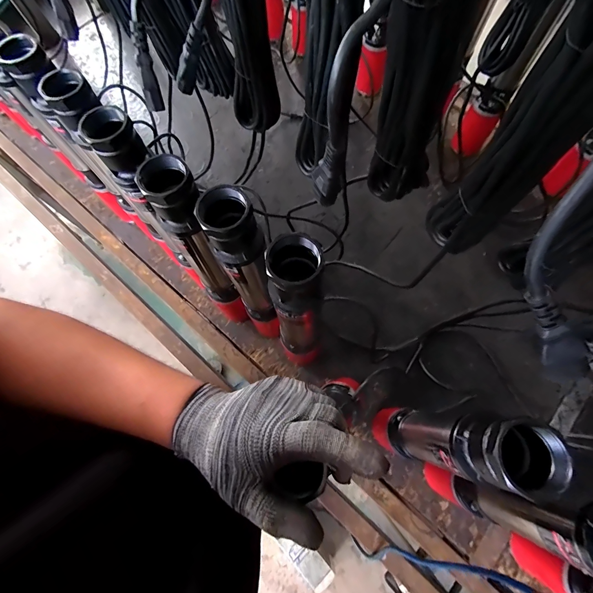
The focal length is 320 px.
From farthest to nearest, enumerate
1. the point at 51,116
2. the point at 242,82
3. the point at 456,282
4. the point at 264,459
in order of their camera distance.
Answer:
the point at 456,282
the point at 51,116
the point at 242,82
the point at 264,459

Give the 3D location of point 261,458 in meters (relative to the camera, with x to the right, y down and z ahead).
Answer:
(-0.024, 0.113, 0.221)

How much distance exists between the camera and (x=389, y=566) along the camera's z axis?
1.867 feet

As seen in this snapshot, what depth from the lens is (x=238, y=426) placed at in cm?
23.6

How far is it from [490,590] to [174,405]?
2.160ft

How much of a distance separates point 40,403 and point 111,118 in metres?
0.317

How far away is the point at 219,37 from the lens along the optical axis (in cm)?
43.5

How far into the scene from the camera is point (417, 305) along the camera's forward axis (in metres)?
0.726

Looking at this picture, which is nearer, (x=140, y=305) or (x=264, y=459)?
(x=264, y=459)

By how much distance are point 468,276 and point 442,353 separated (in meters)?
0.183

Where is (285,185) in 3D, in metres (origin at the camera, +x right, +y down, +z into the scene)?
(-0.030, -0.298, 0.854)

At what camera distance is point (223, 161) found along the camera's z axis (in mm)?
894

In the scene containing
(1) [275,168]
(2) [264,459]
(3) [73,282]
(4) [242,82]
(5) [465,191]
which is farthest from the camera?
(3) [73,282]

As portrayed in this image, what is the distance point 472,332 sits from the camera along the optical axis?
675 millimetres

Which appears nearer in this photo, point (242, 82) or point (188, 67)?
point (188, 67)

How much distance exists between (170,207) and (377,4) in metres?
0.260

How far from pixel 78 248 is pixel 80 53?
0.695 meters

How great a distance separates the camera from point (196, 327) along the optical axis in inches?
28.77

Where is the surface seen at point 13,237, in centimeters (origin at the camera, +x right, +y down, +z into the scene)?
(-152.0, -31.6, 170.4)

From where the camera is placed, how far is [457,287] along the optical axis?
0.717 metres

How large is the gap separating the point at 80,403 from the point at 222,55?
48.7cm

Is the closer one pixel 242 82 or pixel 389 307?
pixel 242 82

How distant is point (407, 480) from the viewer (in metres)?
0.614
